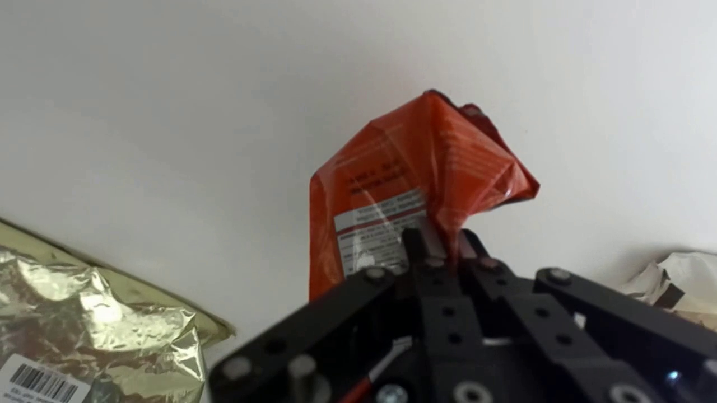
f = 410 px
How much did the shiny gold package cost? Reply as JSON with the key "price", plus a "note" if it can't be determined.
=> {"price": null, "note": "can't tell from the photo"}
Need to know how much deeper the gold foil bag at (101,319) is than the spot at (687,285).
=> 7.2 cm
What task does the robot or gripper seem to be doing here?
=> Picking up or handling a packet
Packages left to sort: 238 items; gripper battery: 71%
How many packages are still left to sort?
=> 238 items
how far away is the spot at (692,27) from the camera in this shot
=> 20.4 cm
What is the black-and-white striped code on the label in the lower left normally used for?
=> Scanning to identify the item
